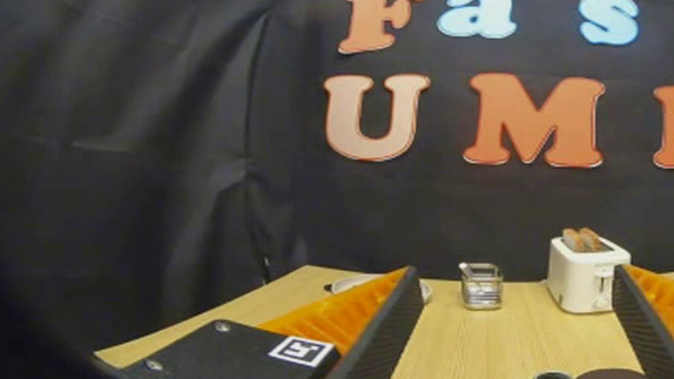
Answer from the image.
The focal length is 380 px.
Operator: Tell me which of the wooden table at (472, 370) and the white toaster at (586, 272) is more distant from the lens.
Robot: The white toaster.
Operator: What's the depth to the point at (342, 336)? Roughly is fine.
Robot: About 0.11 m.
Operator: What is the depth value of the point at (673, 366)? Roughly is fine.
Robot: About 0.06 m.
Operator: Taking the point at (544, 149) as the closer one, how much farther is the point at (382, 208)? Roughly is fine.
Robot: About 0.21 m.
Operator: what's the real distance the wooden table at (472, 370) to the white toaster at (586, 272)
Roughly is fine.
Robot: About 0.32 m.
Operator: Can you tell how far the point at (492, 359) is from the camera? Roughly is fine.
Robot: About 0.56 m.
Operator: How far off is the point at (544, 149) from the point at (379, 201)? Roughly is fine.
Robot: About 0.50 m.
